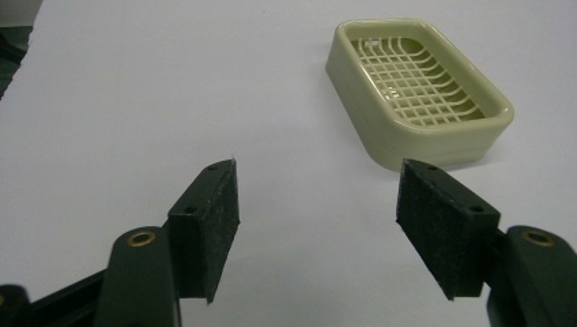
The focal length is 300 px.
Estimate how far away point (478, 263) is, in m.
0.07
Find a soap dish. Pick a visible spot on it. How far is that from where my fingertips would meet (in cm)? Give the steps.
Where the fingertips would meet: at (315, 180), depth ~ 11.2 cm
Soap dish: at (417, 89), depth ~ 20.5 cm
Ahead = object depth - fingertip depth = 20.5 - 11.2 = 9.3 cm
Right of the fingertips ~ 8.0 cm
Down from the fingertips ~ -5.8 cm
Straight-line distance = sqrt(ahead**2 + right**2 + down**2) = sqrt(9.3**2 + 8.0**2 + (-5.8)**2) = 13.6 cm
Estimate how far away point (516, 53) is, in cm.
27.7
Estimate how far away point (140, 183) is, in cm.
16.0
